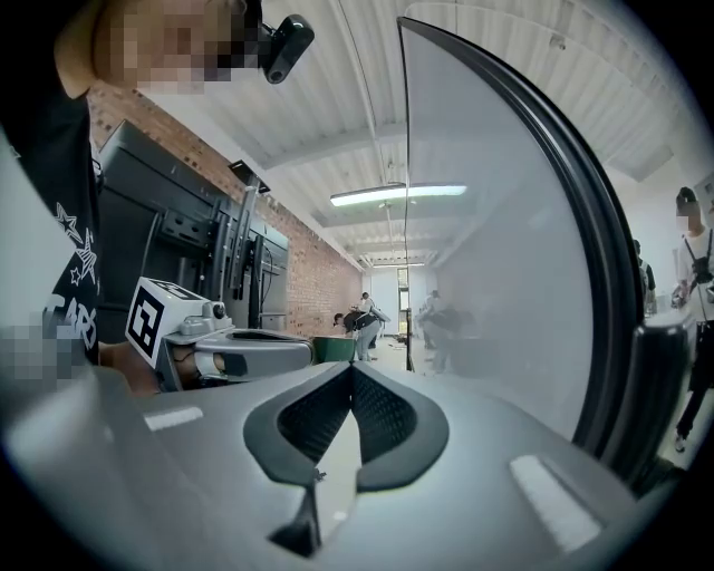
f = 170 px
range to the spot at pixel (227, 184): 104.5 centimeters.
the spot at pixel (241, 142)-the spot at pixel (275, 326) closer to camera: The spot at pixel (275, 326).
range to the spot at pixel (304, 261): 219.3 centimeters.
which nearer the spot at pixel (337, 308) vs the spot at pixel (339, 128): The spot at pixel (339, 128).
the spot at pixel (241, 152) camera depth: 112.7 centimeters.
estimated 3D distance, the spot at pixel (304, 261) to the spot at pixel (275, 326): 144.0 centimeters.
